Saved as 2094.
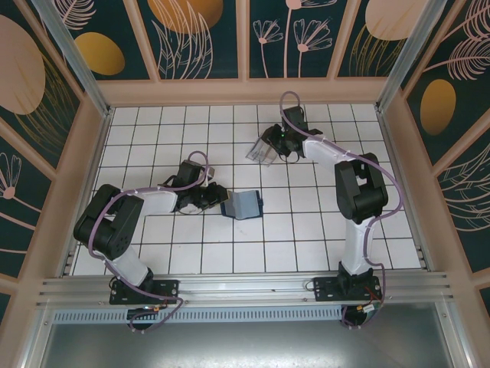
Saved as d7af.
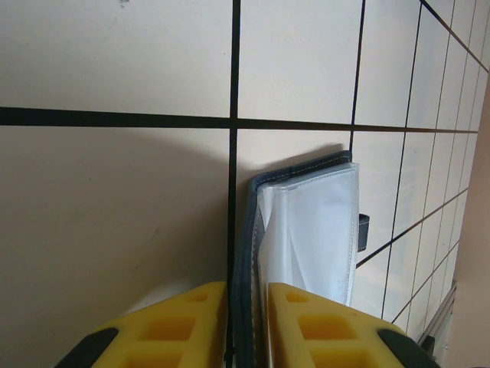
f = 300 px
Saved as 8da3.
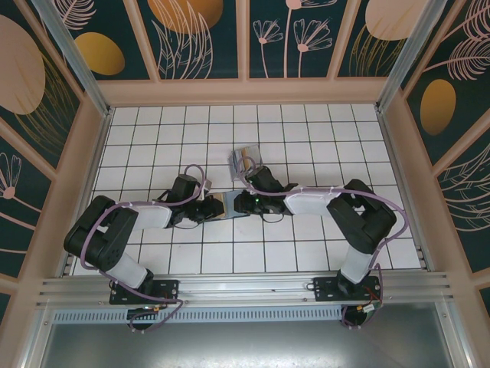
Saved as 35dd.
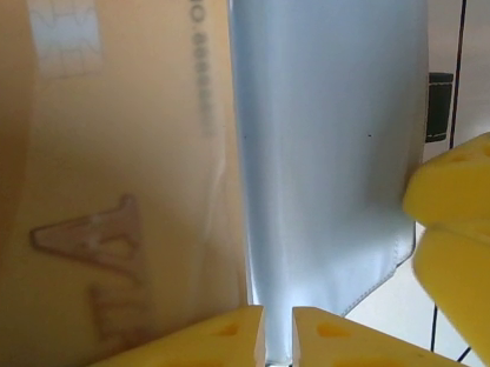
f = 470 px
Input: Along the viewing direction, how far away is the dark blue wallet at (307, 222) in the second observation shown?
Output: about 14.3 centimetres
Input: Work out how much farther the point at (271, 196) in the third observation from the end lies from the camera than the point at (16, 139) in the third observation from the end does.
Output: about 5.8 centimetres
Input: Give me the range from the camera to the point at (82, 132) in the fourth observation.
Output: about 7.2 centimetres
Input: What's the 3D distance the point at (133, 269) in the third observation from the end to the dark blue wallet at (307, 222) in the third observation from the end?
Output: about 8.2 centimetres
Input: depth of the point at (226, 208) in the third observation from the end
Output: about 11.9 centimetres
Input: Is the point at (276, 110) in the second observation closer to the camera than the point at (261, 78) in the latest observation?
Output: no
